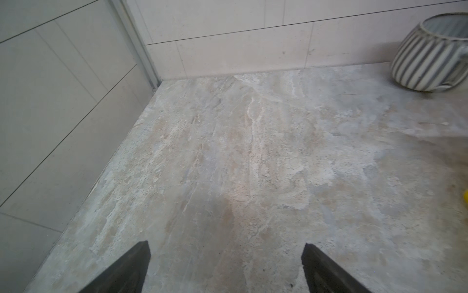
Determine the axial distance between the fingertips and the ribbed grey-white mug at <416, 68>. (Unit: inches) ~7.8in
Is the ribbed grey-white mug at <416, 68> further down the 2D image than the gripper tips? No
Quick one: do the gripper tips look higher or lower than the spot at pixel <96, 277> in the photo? Higher
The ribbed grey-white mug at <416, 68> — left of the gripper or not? No
